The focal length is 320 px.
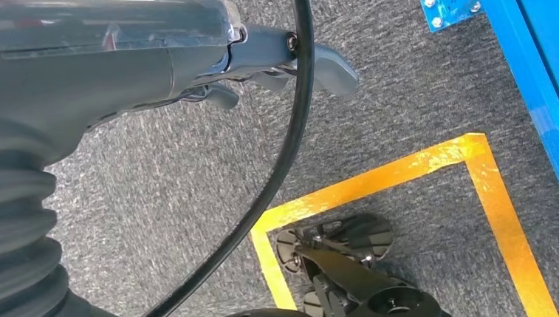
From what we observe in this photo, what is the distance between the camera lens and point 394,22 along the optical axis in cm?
63.5

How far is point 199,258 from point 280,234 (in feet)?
0.786

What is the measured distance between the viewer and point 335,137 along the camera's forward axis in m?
0.686

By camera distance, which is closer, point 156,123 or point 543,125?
point 543,125

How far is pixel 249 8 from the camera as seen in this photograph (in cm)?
71.8

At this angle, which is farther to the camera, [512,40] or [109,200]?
[109,200]

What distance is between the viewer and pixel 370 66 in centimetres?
65.5

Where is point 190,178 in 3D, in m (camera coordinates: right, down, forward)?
(-0.223, 0.050, 0.795)

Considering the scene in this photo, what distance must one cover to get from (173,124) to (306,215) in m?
0.399

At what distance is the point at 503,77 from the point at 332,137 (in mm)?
330

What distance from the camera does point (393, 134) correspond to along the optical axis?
0.652m

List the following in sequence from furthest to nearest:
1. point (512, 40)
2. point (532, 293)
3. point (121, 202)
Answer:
point (121, 202) > point (532, 293) > point (512, 40)

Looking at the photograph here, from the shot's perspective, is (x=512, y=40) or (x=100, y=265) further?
(x=100, y=265)

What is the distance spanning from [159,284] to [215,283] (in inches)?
6.83

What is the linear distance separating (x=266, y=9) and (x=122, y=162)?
21.36 inches

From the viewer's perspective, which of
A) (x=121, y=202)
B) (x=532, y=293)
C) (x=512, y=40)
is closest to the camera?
(x=512, y=40)

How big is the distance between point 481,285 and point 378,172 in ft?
0.976

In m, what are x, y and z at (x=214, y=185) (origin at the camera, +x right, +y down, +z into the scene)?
(-0.160, 0.065, 0.778)

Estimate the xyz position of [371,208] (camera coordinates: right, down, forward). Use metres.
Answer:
(0.195, 0.107, 0.676)

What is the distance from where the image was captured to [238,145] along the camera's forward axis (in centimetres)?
75.2

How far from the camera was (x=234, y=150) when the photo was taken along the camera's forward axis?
75.6 centimetres

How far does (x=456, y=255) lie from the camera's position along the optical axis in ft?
2.081

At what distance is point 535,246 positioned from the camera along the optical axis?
1.951ft
